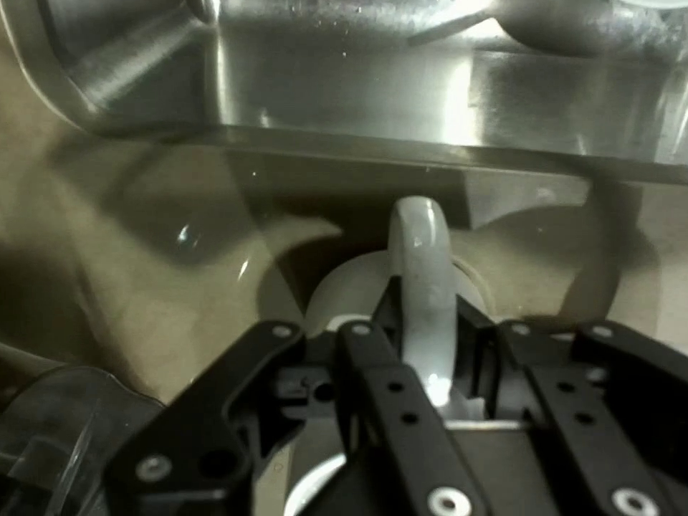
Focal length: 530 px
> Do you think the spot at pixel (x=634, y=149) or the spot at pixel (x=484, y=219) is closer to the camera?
the spot at pixel (x=484, y=219)
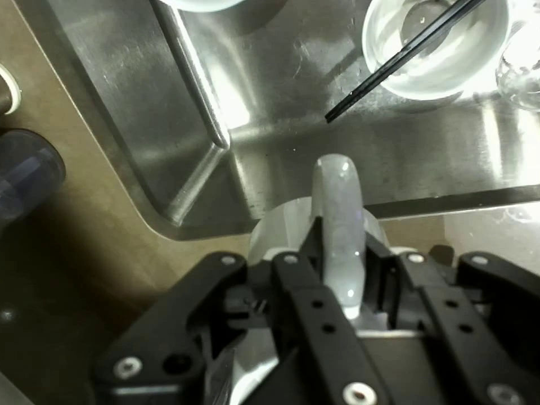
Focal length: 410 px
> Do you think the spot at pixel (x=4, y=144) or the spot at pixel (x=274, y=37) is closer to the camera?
the spot at pixel (x=4, y=144)
